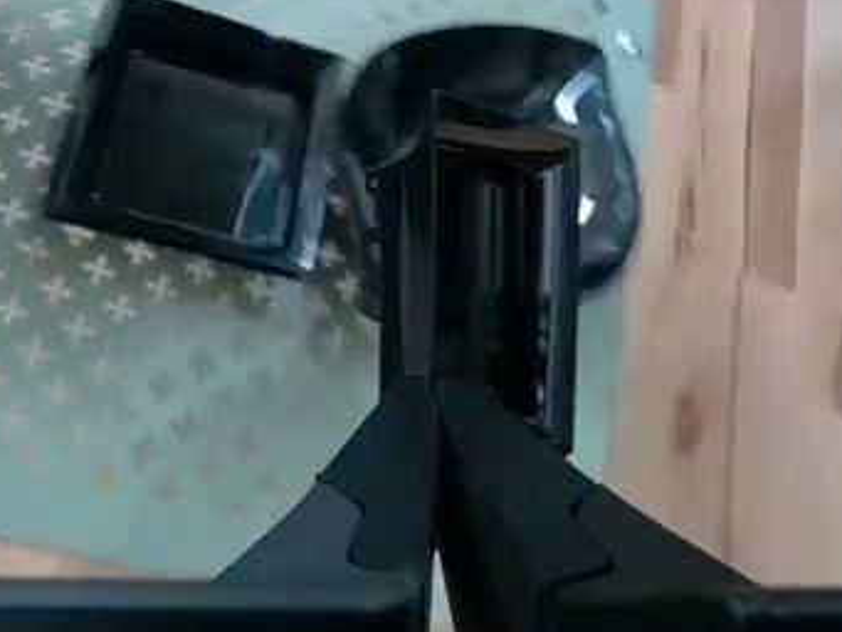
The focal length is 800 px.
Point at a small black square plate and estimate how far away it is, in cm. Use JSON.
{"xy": [198, 137], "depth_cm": 20.8}
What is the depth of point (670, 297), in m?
0.458
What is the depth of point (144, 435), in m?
0.204
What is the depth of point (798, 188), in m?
0.516
